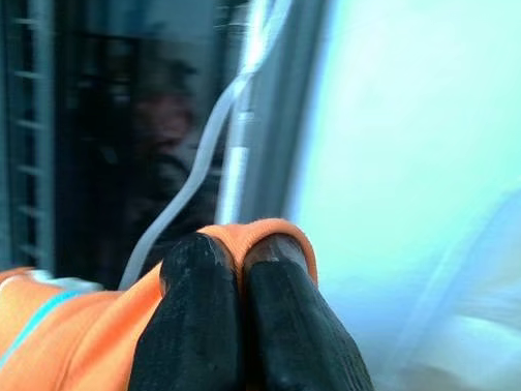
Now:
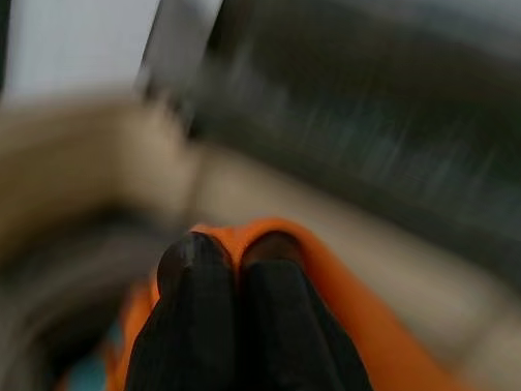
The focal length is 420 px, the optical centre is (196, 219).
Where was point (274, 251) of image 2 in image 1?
on the gripper
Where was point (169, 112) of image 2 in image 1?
out of view
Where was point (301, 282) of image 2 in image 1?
on the gripper
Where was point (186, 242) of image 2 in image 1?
on the gripper
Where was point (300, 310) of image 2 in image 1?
on the gripper
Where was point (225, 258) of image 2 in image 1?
on the gripper
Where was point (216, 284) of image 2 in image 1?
on the gripper
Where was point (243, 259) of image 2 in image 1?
on the gripper
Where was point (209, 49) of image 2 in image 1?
out of view
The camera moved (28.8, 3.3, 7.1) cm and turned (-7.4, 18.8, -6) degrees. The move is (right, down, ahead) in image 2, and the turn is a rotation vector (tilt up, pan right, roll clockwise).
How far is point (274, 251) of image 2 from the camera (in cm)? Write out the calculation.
Match in image 1: it moves with the camera, so can't triangulate
Depth ≈ 8.8 cm
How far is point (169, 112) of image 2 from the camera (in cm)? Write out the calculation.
Match in image 1: out of view, so can't triangulate
Depth ≈ 37.4 cm
